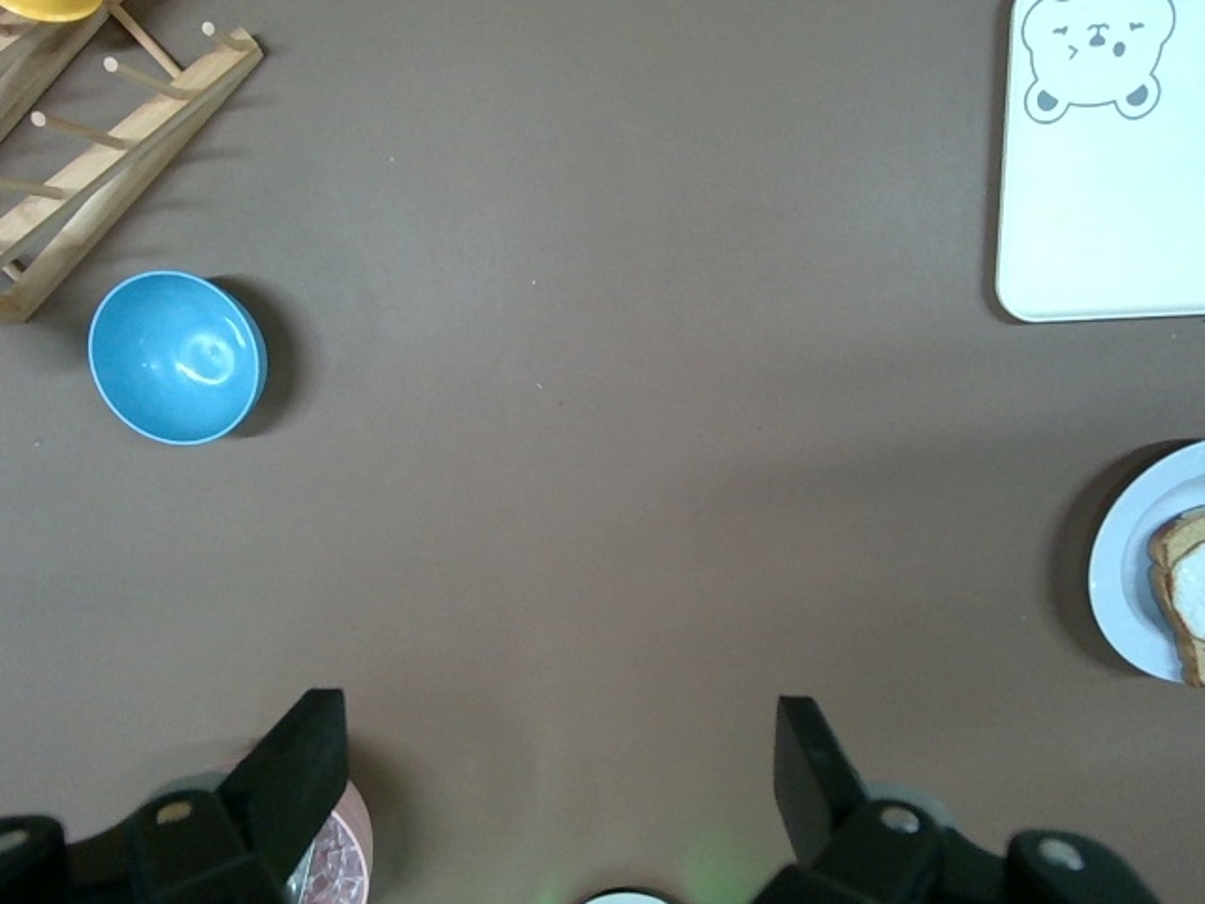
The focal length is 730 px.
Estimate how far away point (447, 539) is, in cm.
64.9
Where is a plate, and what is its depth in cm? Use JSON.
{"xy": [1170, 488], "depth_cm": 60.5}
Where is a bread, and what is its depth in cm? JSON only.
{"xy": [1177, 545], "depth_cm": 59.7}
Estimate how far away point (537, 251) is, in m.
0.601
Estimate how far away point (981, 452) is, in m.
0.629
